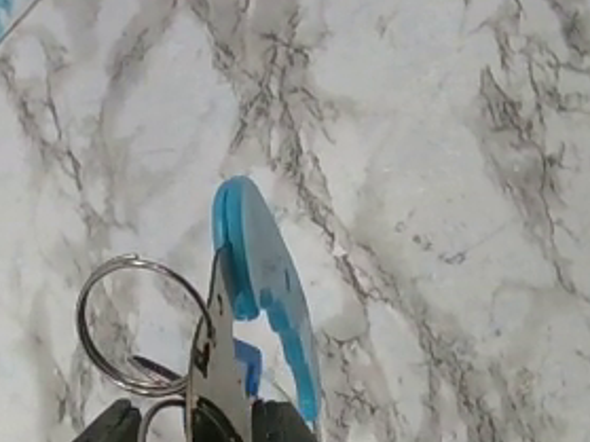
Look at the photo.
Which is farther out, the surface at (472,180) or the surface at (106,432)?

surface at (472,180)

Along the viewing direction, how far away is the surface at (159,161), in mm? Number only.

532

Which has the lower depth value, the surface at (176,13) or the surface at (417,182)?

surface at (417,182)

i need the depth for the surface at (529,43)
(in mm) Number only.

482

If you stretched a string from the surface at (176,43) straight to the surface at (106,432), how long would it be, in mm? Number only.

457

Is the camera more than 200 mm away from the surface at (176,43)?

yes

